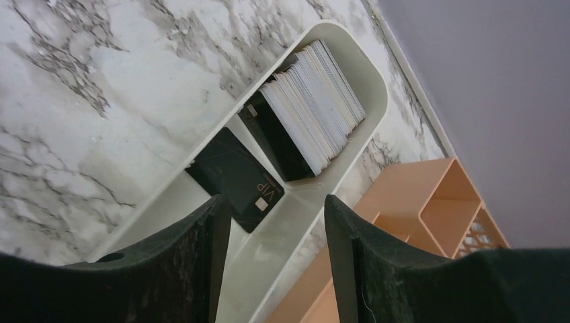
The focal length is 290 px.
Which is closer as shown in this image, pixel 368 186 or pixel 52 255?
pixel 52 255

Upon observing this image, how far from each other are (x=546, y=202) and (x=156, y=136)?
0.49m

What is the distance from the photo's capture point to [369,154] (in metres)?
0.35

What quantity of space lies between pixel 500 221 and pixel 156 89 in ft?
1.74

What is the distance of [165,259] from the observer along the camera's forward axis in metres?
0.07

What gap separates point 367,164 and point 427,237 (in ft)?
0.37

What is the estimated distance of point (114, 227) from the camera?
8.76 inches

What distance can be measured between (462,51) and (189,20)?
12.60 inches

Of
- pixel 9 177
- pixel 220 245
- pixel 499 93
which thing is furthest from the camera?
pixel 499 93

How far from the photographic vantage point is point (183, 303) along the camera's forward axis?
0.268ft

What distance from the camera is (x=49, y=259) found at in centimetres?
20.2

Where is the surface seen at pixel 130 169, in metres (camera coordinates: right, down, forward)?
(-0.125, 0.005, 0.231)

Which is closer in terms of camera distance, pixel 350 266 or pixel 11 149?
pixel 350 266

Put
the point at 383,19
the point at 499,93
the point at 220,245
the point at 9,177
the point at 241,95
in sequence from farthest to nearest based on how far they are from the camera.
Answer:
the point at 383,19 → the point at 499,93 → the point at 241,95 → the point at 9,177 → the point at 220,245

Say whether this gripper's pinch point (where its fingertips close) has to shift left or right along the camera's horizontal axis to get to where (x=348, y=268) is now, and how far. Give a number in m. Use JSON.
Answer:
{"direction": "right", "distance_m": 0.024}

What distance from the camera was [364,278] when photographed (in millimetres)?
70

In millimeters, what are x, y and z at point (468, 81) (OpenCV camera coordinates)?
(236, -105, 374)

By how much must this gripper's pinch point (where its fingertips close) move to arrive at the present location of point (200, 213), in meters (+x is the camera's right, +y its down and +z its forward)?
(-0.028, 0.001, -0.037)

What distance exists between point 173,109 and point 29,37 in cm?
10.7

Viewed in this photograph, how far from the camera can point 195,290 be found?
0.09 meters

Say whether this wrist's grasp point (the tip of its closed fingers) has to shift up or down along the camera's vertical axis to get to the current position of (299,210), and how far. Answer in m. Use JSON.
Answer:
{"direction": "down", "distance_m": 0.022}

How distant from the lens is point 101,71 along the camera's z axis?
0.747ft

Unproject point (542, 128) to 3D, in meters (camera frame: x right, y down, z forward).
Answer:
(0.305, -0.042, 0.343)

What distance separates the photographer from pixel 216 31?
0.904ft

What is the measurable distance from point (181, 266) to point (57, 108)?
20.4 cm

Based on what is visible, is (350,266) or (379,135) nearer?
(350,266)

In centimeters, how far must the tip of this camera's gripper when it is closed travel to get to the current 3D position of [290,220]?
10.7
